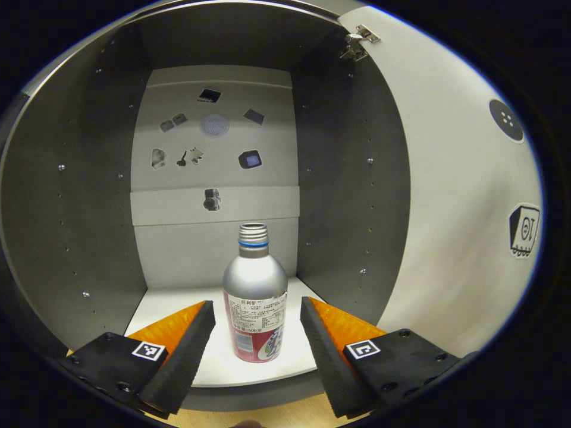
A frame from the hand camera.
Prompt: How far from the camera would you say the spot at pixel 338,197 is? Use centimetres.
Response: 29

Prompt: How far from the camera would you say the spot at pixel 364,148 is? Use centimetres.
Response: 22

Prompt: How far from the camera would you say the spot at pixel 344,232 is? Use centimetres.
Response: 28

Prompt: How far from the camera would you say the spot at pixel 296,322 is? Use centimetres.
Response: 26

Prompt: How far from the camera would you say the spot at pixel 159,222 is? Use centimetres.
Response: 31

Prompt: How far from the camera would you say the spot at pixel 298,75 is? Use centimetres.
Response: 34

